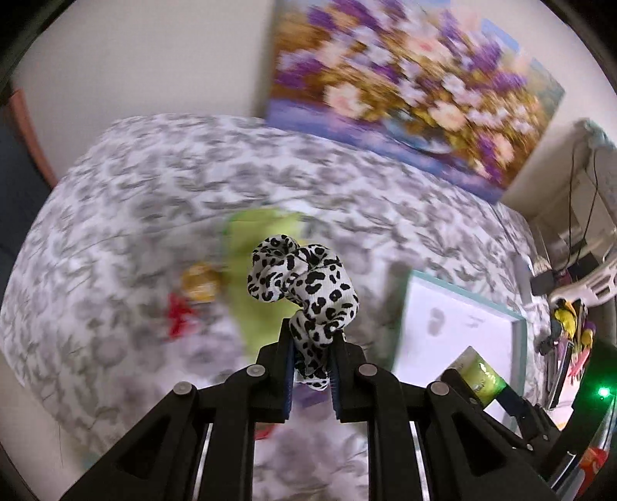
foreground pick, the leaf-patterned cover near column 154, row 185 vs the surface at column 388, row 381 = the surface at column 388, row 381
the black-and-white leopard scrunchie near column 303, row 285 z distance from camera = 11.0 cm
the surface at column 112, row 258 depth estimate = 27.0 cm
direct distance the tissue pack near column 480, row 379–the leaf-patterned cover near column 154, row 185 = 51.0 cm
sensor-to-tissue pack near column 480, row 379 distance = 13.0 cm
